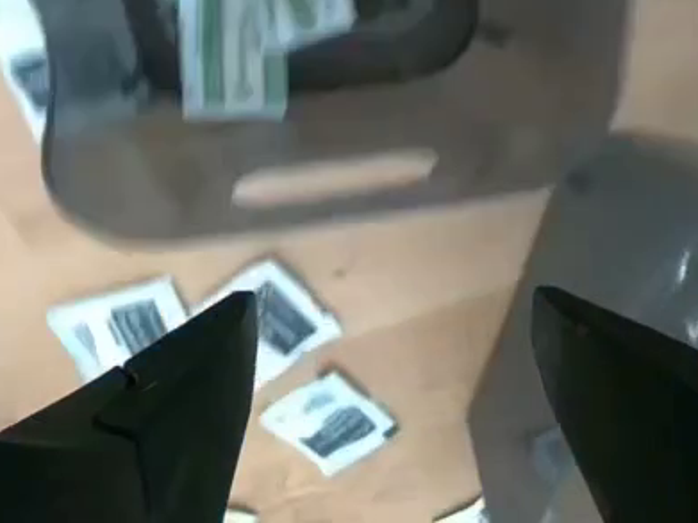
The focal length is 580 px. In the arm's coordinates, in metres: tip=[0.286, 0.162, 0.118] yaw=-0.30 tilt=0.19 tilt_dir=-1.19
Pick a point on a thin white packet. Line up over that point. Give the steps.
Thin white packet: pixel (325, 418)
Spot straight below the gripper: (354, 194)
Error right in the image ~ -0.004 m
Error up in the image ~ -0.160 m
Image right, in the arm's axes = (cos(yaw), sin(yaw)) = (cos(-0.30), sin(-0.30)) = (0.955, -0.296)
Image up, in the arm's axes = (-sin(yaw), cos(yaw)) = (0.296, 0.955)
Move = error right * image right + error up * image up = -0.004 * (0.955, -0.296) + (-0.160) * (0.296, 0.955) = (-0.051, -0.152) m
Target = tip + move = (0.286, 0.162) + (-0.051, -0.152) = (0.235, 0.010) m
Length of the move = sqrt((-0.051)**2 + (-0.152)**2) = 0.160 m
Lined up already (within 0.02 m)? 0.160 >= 0.02, so no
